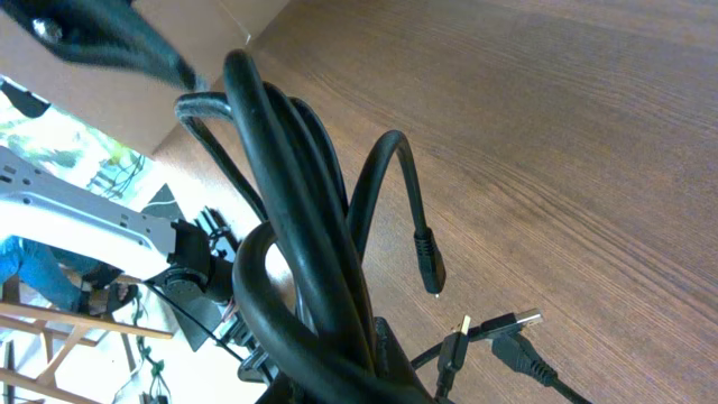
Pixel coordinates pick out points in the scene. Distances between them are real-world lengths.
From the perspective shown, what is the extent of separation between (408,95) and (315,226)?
0.566 m

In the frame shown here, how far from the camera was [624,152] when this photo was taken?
0.408 meters

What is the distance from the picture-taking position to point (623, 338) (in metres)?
0.339

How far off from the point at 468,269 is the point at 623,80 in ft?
0.992

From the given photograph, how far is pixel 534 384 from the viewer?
356mm

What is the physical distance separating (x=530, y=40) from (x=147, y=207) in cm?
218.2

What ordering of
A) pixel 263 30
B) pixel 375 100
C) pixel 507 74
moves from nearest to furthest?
pixel 507 74, pixel 375 100, pixel 263 30

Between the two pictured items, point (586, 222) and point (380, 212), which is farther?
point (380, 212)

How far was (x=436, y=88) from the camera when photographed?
579 mm

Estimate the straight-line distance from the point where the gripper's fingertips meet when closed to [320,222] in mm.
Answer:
38

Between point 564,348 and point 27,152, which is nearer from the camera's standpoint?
point 564,348

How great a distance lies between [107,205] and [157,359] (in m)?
1.687

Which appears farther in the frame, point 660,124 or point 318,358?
point 660,124

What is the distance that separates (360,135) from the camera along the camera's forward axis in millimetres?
612

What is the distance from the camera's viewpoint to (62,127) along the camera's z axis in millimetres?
1949

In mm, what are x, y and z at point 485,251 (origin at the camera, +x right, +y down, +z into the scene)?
(154, 60, 434)

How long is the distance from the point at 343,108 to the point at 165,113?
0.517 metres

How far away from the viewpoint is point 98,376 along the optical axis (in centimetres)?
188.7

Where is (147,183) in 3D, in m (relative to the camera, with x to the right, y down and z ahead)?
(-1.259, -0.109, 2.190)

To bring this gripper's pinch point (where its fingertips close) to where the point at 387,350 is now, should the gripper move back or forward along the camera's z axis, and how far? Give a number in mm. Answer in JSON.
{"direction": "back", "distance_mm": 22}

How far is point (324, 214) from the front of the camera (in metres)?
0.078

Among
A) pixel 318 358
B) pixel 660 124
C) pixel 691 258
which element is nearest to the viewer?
pixel 318 358

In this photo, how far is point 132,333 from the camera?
1741mm

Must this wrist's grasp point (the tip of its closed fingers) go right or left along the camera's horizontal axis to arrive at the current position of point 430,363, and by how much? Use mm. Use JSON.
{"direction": "right", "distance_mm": 84}

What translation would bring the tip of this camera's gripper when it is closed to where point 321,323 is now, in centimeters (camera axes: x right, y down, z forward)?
(-0.6, -1.1, -2.4)

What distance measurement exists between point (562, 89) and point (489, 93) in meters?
0.093

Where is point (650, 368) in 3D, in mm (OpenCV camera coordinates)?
(262, 149, 322)
